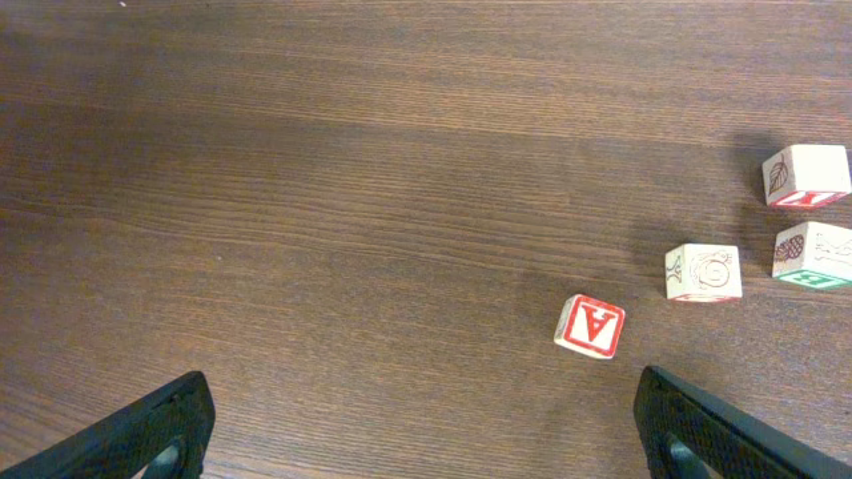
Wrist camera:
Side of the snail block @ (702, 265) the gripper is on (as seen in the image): left
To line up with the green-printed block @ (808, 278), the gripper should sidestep right.
